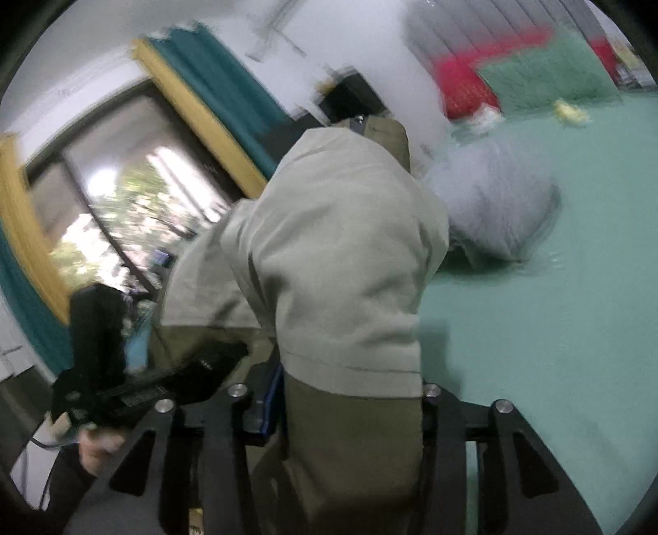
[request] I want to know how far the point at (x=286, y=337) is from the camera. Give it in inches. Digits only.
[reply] 3.4
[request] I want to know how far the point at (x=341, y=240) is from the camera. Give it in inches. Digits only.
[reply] 3.5
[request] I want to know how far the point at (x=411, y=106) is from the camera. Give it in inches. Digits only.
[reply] 63.2
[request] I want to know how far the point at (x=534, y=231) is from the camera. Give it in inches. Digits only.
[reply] 7.2
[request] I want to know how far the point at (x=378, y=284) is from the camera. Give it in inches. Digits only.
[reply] 3.3
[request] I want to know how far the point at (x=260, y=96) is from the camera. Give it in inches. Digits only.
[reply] 63.4
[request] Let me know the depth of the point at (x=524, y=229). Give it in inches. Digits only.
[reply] 7.1
